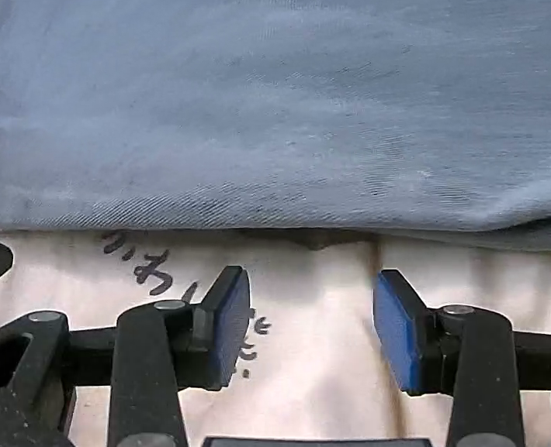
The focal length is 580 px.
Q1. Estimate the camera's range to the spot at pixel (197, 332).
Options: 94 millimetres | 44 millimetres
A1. 94 millimetres

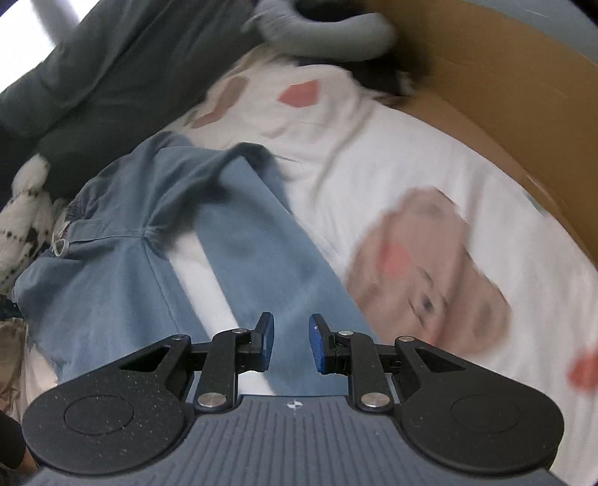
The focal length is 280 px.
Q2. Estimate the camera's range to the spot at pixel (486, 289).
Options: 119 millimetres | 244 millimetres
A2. 244 millimetres

